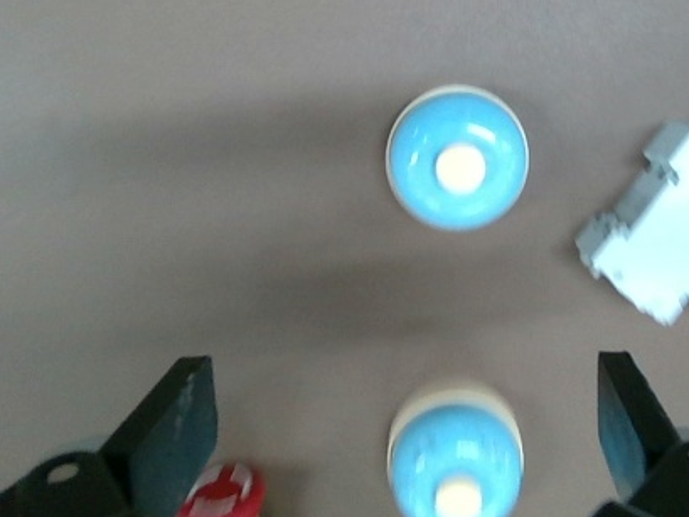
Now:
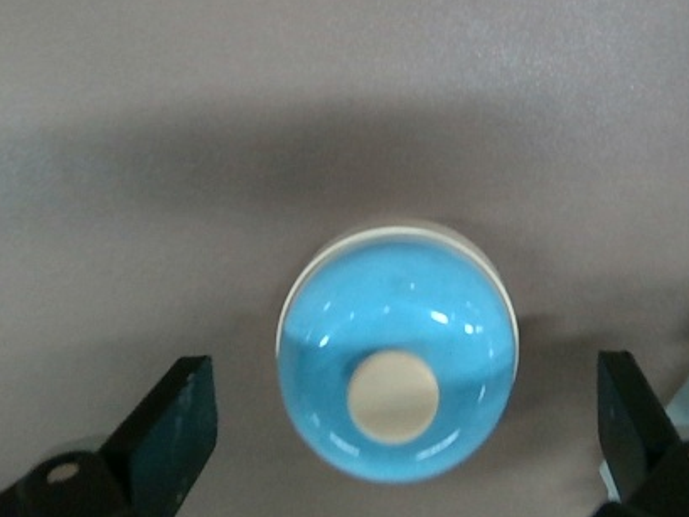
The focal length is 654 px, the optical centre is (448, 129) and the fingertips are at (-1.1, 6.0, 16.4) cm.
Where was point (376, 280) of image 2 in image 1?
[449, 111]
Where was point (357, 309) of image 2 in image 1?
[439, 125]
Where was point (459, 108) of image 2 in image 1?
[493, 20]
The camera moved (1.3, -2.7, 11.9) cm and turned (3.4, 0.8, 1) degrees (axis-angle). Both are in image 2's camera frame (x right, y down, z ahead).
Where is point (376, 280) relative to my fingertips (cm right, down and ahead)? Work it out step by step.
Match in image 1: (449, 111)
Lens distortion: small
Without the rotation = (449, 111) rotated by (-3.4, -0.8, -1) degrees = (440, 150)
Shift in y = 150 - 280 = -130 px
Pixels from centre = 150 - 129 = 21 px
Depth = (focal length * move down - pixels from centre * move ahead) / shift = (654 * (-2.7) - 21 * 11.9) / (-130) = (-1765.8 - 249.9) / (-130) = -2015.7 / (-130) = 15.5 cm
Right of the camera = (x - centre x) * depth / focal length = (376 - 448) * 15.5 / 654 = -1.7 cm
Down from the camera = (y - centre y) * depth / focal length = (280 - 129) * 15.5 / 654 = 3.6 cm
From the fingertips = (right, down, depth) - fingertips = (-1.7, 3.6, 15.5) - (-1.1, 6.0, 16.4) = (-0.6, -2.4, -0.9) cm
Between the fingers? no
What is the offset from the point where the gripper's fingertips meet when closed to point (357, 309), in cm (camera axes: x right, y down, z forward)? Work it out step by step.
Match in image 1: (439, 125)
Lens distortion: small
Without the rotation = (439, 125) rotated by (-3.4, -0.8, -1) degrees = (430, 164)
Shift in y = 164 - 309 = -145 px
Pixels from centre = 164 - 129 = 35 px
Depth = (focal length * move down - pixels from centre * move ahead) / shift = (654 * (-2.7) - 35 * 11.9) / (-145) = (-1765.8 - 416.5) / (-145) = -2182.3 / (-145) = 15.1 cm
Right of the camera = (x - centre x) * depth / focal length = (357 - 448) * 15.1 / 654 = -2.1 cm
Down from the camera = (y - centre y) * depth / focal length = (309 - 129) * 15.1 / 654 = 4.2 cm
From the fingertips = (right, down, depth) - fingertips = (-2.1, 4.2, 15.1) - (-1.1, 6.0, 16.4) = (-1.0, -1.8, -1.3) cm
Between the fingers? no
